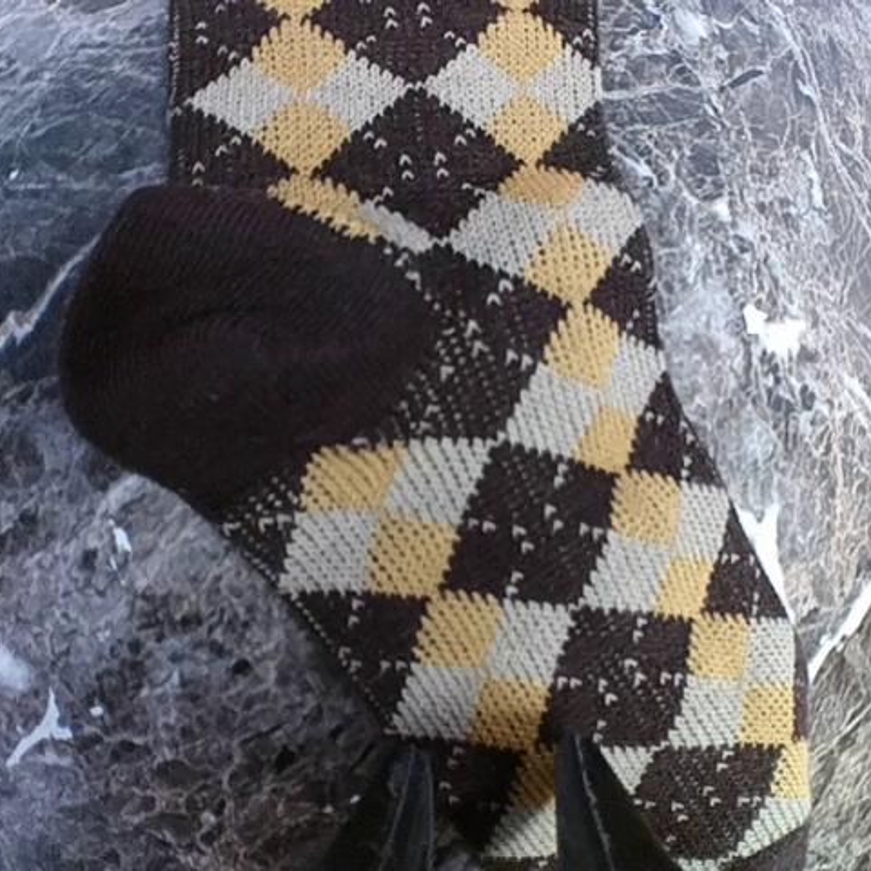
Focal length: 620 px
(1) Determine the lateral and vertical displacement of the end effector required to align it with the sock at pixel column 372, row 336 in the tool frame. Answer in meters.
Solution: left: 0.019 meters / up: 0.063 meters
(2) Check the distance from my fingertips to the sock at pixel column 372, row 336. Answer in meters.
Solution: approx 0.071 meters
